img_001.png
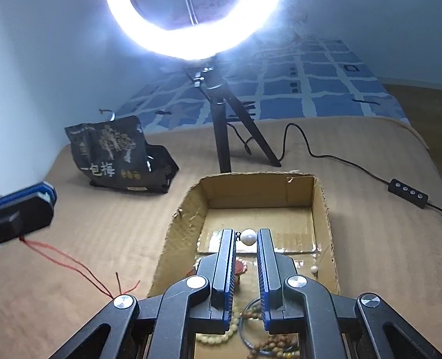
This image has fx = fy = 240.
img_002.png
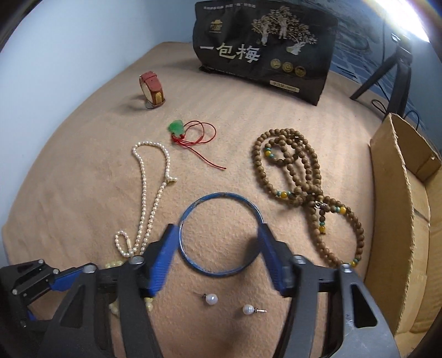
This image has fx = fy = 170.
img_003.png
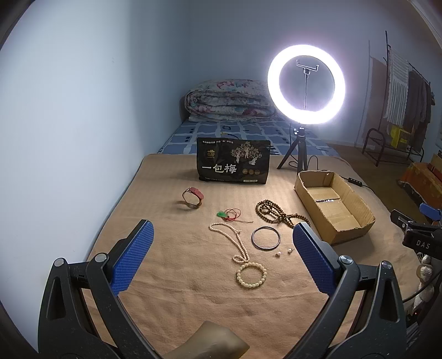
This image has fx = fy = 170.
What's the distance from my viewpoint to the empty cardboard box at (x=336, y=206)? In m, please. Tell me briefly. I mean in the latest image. Depth: 0.449 meters.
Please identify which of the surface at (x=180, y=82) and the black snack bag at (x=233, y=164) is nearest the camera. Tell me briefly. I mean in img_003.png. the black snack bag at (x=233, y=164)
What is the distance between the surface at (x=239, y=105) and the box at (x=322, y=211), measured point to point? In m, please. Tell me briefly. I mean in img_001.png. Somewhere around 0.190 meters.
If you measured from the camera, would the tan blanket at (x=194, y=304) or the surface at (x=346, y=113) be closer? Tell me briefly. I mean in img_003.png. the tan blanket at (x=194, y=304)
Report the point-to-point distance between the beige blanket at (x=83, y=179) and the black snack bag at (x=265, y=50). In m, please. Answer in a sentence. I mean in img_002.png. I get 0.314 meters.
